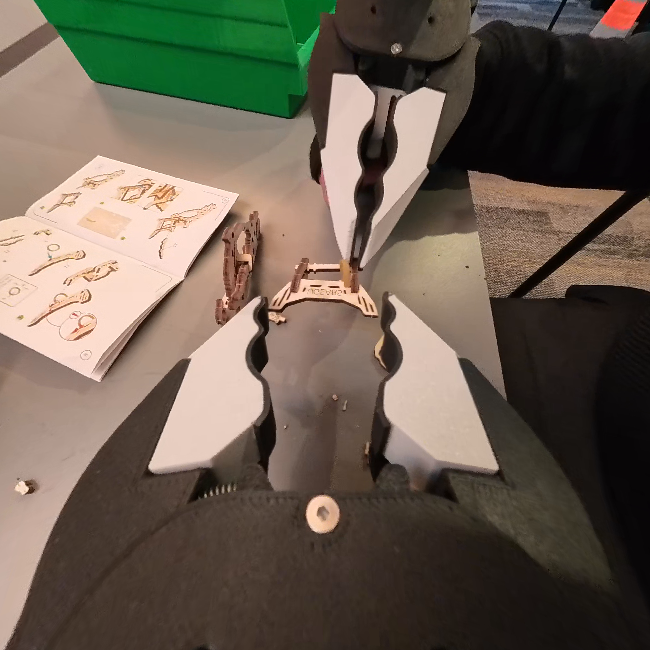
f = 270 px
<question>Find the real distance, not the image one, between point column 194, row 214 and point column 523, row 247.</question>
<answer>approximately 134.6 cm</answer>
<question>Give me the range from the camera to point column 401, row 113.</question>
<answer>approximately 14.9 cm</answer>
<question>Has point column 46, row 89 got more than 70 cm of space between it and the camera? Write 1 for yes and 0 for no.</question>
<answer>0</answer>
<question>Which object lies further away from the lens, point column 523, row 247 or point column 163, row 286?</question>
<answer>point column 523, row 247</answer>
